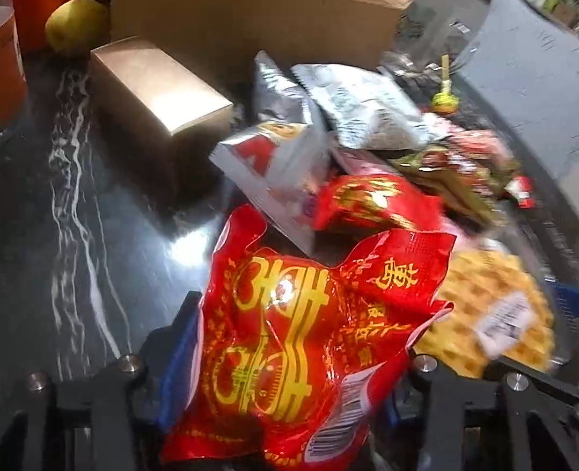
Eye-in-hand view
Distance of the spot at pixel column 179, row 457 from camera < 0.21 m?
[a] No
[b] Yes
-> b
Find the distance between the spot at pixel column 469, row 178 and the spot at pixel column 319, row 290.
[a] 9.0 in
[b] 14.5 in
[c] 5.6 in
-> c
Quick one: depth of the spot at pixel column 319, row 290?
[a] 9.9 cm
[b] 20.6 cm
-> a
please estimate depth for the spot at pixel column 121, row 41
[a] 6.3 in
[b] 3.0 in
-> a
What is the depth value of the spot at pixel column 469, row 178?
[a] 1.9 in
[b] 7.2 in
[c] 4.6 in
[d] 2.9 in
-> b
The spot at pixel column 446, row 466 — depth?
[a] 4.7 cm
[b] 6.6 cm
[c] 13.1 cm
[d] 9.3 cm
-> a
